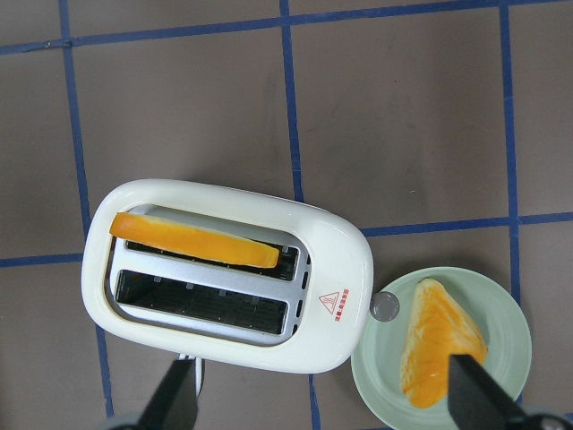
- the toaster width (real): 13.1 centimeters
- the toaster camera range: 31.7 centimeters
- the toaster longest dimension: 21.8 centimeters
